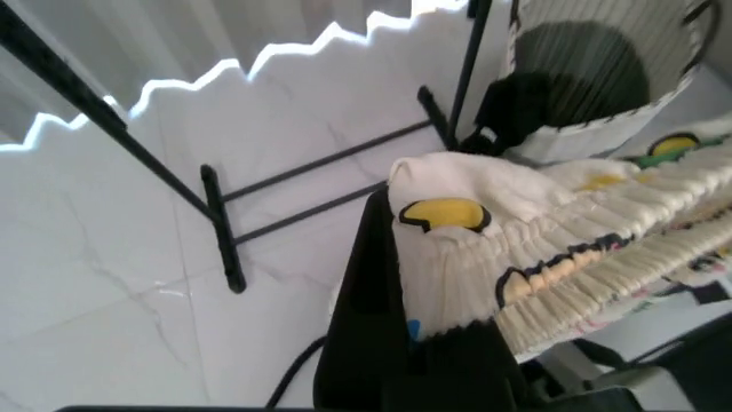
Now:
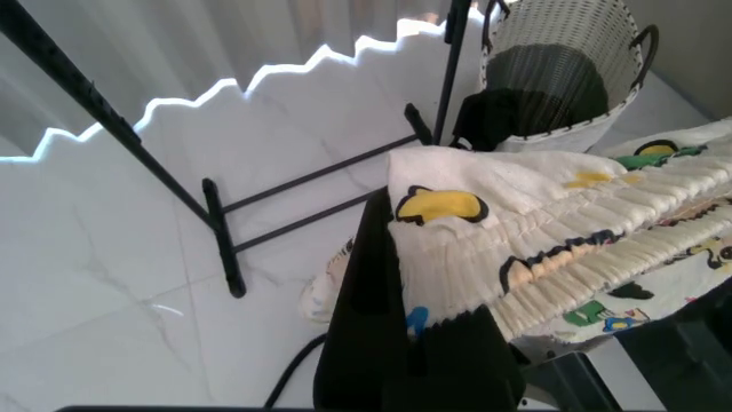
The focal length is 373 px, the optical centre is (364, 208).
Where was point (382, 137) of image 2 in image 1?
[393, 123]
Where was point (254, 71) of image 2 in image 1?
[257, 51]
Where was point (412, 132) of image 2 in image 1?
[425, 117]
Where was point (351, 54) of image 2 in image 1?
[363, 32]
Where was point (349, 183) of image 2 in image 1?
[356, 172]
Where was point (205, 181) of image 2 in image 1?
[203, 167]
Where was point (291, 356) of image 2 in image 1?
[292, 357]
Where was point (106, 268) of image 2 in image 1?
[101, 259]
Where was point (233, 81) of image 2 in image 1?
[235, 63]
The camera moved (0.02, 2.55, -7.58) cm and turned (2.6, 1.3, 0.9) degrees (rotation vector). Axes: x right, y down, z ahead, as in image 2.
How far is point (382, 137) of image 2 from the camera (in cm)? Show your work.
Match in image 1: (393, 123)
Lens distortion: small
With the camera's turn undone = (393, 123) rotated by (-2.6, -1.3, -0.9) degrees = (383, 140)
Parallax in y = 140 − 137 = 3 px, too small to triangulate
Estimated depth ≈ 126.4 cm
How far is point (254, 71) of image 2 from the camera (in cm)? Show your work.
Match in image 1: (257, 51)
Lens distortion: small
With the camera's turn undone = (257, 51) rotated by (-2.6, -1.3, -0.9) degrees = (247, 71)
Parallax in x = 247 − 254 = -7 px, too small to triangulate
Estimated depth ≈ 137.2 cm
